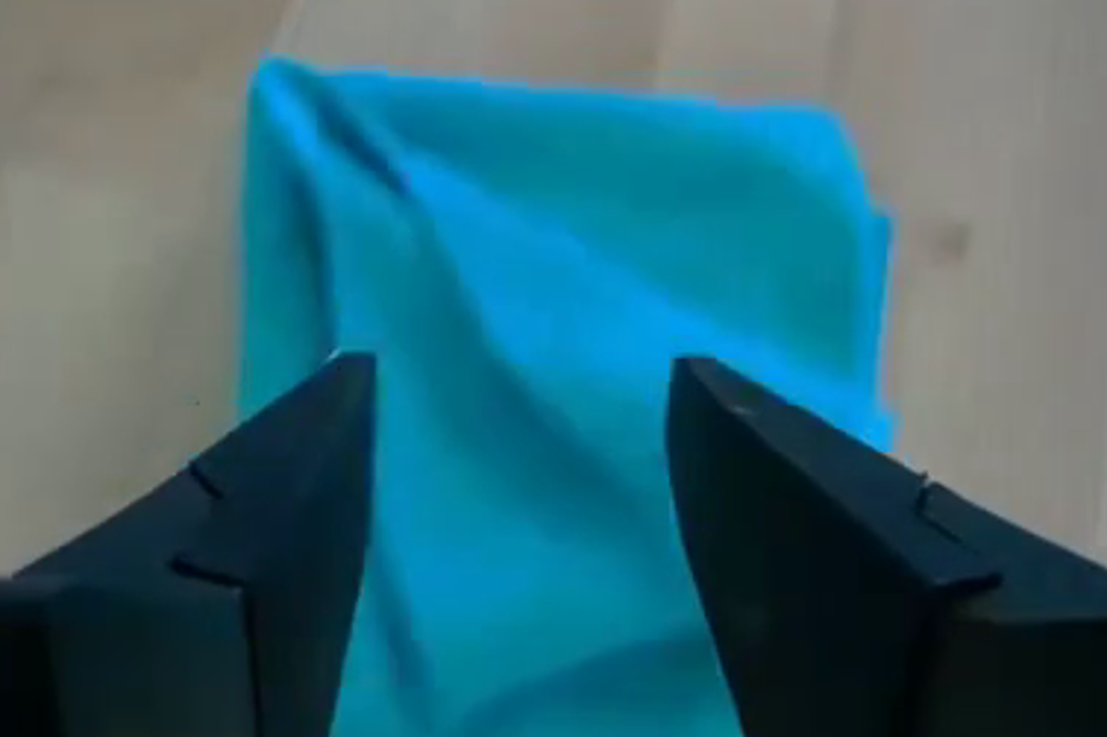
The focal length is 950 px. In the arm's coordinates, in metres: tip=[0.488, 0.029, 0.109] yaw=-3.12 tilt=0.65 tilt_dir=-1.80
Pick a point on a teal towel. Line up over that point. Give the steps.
Teal towel: at (530, 239)
Where the gripper would land: (409, 452)
Gap right in the picture ≈ 0.027 m
Gap up in the picture ≈ 0.047 m
Picture right, in the arm's axes = (cos(yaw), sin(yaw)) = (cos(-3.12), sin(-3.12)) = (-1.000, -0.022)
Picture up, in the arm's axes = (-sin(yaw), cos(yaw)) = (0.022, -1.000)
Move = gap right × picture right + gap up × picture up = 0.027 × (-1.000, -0.022) + 0.047 × (0.022, -1.000) = (-0.026, -0.048) m
Target = tip + move = (0.488, 0.029) + (-0.026, -0.048) = (0.462, -0.019) m
Distance to move = √((-0.026)² + (-0.048)²) = 0.055 m
Lined up already (within 0.02 m)? 0.055 ≥ 0.02, so no
